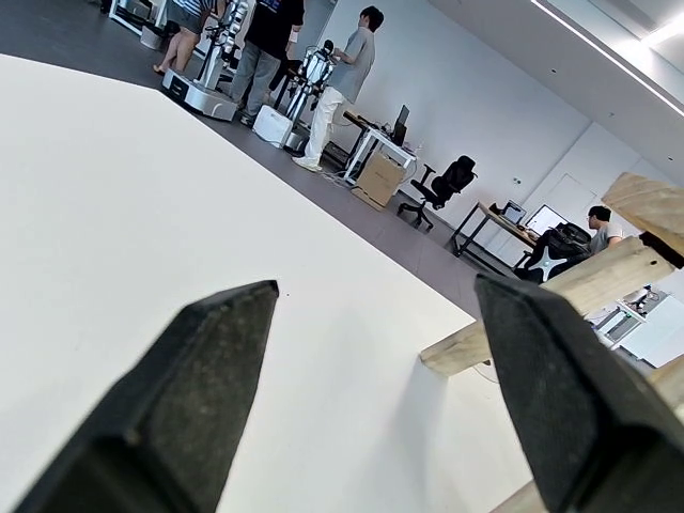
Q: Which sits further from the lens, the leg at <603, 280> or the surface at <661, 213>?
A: leg at <603, 280>
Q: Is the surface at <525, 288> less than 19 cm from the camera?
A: Yes.
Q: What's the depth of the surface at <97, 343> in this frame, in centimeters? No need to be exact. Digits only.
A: 17
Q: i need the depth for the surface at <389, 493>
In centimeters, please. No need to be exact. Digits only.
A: 21
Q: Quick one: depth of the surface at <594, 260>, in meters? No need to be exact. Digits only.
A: 0.26
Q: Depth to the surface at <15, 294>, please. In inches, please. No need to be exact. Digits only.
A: 7
